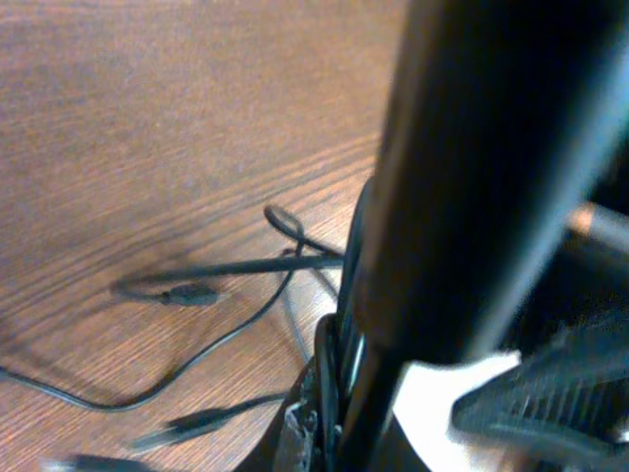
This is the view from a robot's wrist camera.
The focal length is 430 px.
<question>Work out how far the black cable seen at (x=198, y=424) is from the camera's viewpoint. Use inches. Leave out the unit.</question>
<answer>9</answer>
